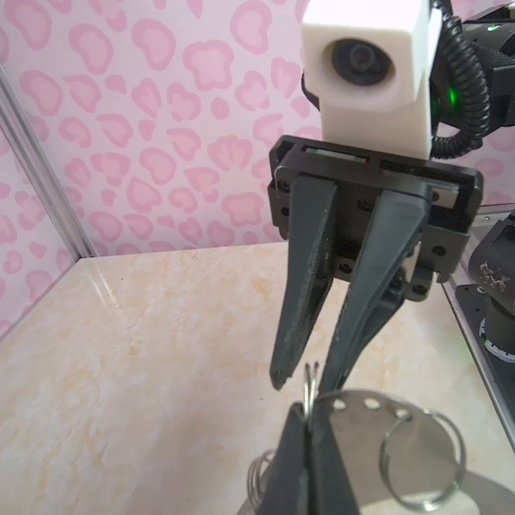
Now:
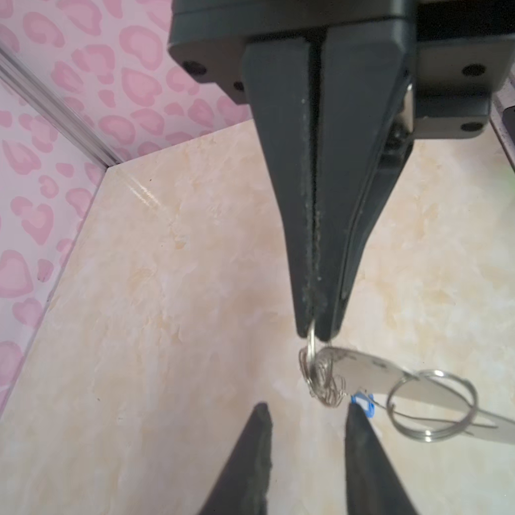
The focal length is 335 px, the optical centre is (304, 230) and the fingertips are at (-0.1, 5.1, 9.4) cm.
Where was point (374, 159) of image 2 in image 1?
[381, 291]
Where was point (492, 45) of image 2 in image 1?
[452, 236]
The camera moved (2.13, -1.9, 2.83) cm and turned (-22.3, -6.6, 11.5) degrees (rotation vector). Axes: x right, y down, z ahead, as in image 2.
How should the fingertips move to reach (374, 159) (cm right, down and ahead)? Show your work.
Match in image 1: (381, 291)
Lens distortion: small
With the camera's turn undone = (381, 291) rotated by (22.3, 6.6, -11.5) degrees = (422, 138)
Disparity in x = 422 - 374 = 48 px
Pixels from centre = 422 - 304 = 118 px
Depth = (focal length * move right - pixels from centre * move ahead) / disparity = (335 * 2.13 - 118 * 2.83) / 48 = (713.55 - 333.94) / 48 = 379.61 / 48 = 7.9 cm
Right of the camera = (x - centre x) * depth / focal length = (374 - 304) * 7.9 / 335 = 1.7 cm
Down from the camera = (y - centre y) * depth / focal length = (159 - 230) * 7.9 / 335 = -1.7 cm
Offset = (right, down, depth) - fingertips = (1.7, -1.7, 7.9) - (-0.1, 5.1, 9.4) = (1.8, -6.8, -1.5) cm
Between the fingers? no
